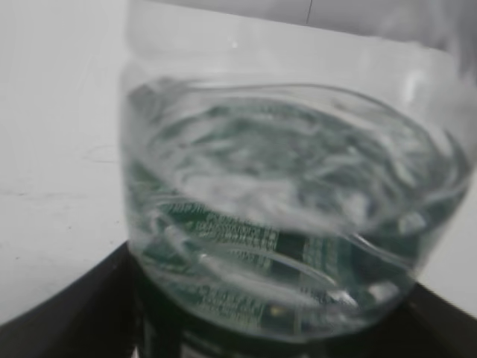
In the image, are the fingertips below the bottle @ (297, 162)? yes
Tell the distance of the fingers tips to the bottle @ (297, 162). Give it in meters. 0.117 m
